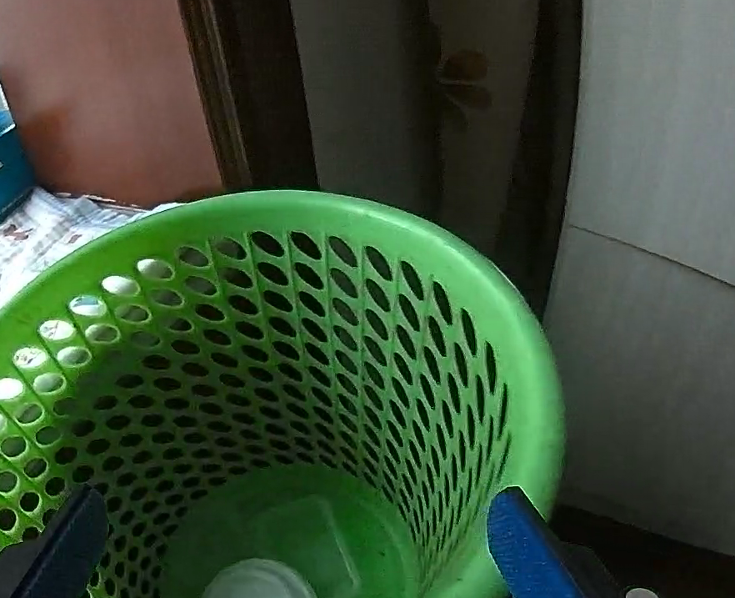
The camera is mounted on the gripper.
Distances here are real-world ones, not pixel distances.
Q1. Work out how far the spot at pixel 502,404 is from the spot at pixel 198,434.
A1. It's about 24.2 centimetres.

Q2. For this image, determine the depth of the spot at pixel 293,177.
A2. I'd say 38.6 centimetres.

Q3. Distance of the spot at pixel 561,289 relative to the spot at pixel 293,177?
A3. Around 31.1 centimetres.

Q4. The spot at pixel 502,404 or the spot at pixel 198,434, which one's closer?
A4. That's the spot at pixel 502,404.

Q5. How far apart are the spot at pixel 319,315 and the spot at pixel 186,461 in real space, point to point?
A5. Around 15.4 centimetres.

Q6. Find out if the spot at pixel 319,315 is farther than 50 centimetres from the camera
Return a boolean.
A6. False

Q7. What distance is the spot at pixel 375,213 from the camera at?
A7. About 26.5 centimetres.

